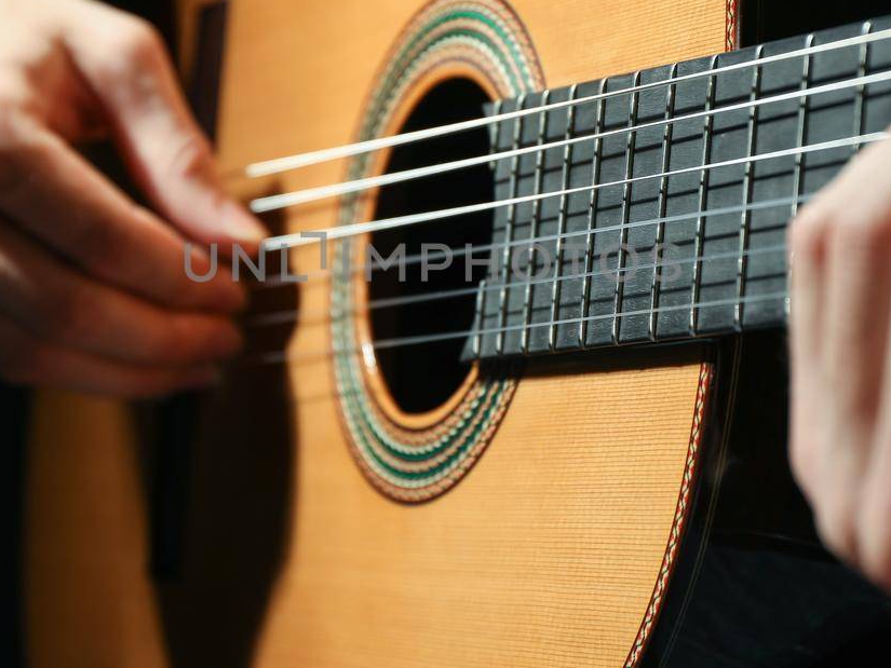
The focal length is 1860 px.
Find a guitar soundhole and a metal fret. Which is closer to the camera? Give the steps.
Guitar soundhole: at (431, 254), depth ~ 48.4 cm
Metal fret: at (805, 142), depth ~ 34.8 cm
Compare the depths: 34.8 < 48.4
Closer to the camera: metal fret
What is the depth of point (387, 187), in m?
0.493
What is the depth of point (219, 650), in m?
0.534
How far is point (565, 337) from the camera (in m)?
0.401
